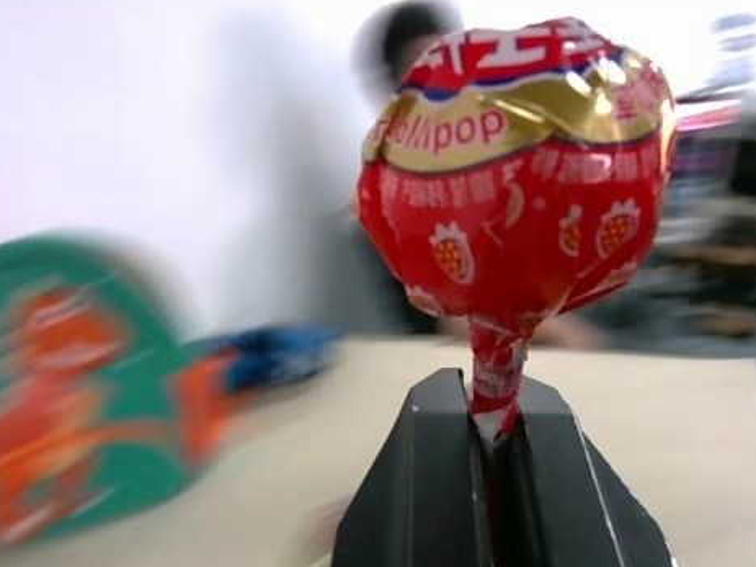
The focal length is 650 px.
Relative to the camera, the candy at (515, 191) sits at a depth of 0.067 meters.
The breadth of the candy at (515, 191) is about 0.035 meters.
